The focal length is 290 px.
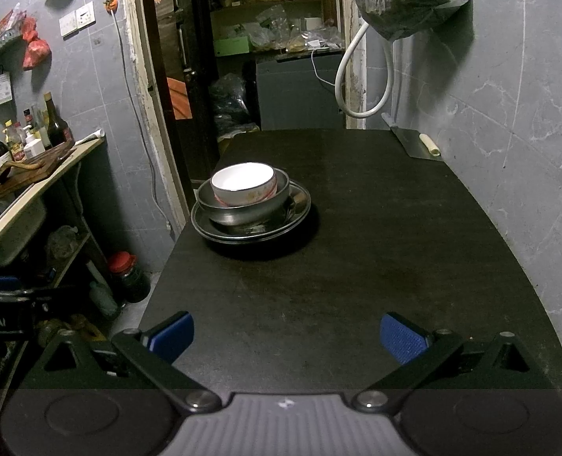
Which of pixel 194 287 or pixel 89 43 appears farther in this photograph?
pixel 89 43

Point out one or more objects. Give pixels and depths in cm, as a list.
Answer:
- wooden board [45, 165]: 75.6 cm
- metal bowl [252, 210]: 36.1 cm
- white bowl [244, 183]: 37.6 cm
- cleaver [417, 143]: 62.3 cm
- black table [362, 266]: 34.0 cm
- red-capped jar [130, 275]: 123.6 cm

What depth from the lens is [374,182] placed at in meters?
0.49

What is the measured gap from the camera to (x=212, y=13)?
169.9cm

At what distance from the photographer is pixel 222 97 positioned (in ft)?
5.97

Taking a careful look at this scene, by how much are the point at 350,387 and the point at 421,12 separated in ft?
1.96

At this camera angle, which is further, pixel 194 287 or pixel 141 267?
pixel 141 267

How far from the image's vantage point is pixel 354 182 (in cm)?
49.7

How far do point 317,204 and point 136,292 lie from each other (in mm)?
1172

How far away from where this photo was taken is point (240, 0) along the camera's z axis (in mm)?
1629

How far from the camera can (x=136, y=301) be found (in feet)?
4.26

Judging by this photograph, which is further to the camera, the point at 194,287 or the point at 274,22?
the point at 274,22

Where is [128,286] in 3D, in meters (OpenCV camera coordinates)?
(-0.726, 0.268, 1.240)

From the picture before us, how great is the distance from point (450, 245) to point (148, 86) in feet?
3.44

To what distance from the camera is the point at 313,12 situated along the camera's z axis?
67.00 inches

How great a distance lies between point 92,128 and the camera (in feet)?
3.17

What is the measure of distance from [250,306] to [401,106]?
0.78m

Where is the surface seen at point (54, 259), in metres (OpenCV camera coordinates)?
(-0.970, 0.117, 0.973)
